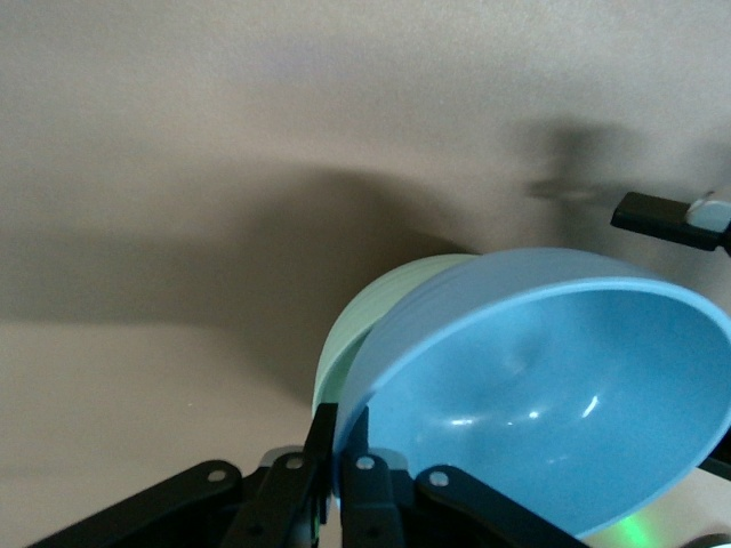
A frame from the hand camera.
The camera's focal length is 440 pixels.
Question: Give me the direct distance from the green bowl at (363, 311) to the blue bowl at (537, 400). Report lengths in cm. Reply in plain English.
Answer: Between the green bowl at (363, 311) and the blue bowl at (537, 400), the distance is 8.7 centimeters.

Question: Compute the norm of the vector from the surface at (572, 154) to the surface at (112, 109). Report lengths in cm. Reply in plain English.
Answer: Going straight from the surface at (572, 154) to the surface at (112, 109) covers 19.4 centimeters.

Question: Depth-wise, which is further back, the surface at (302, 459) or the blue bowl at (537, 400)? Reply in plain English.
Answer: Between the surface at (302, 459) and the blue bowl at (537, 400), the more distant from the lens is the blue bowl at (537, 400).

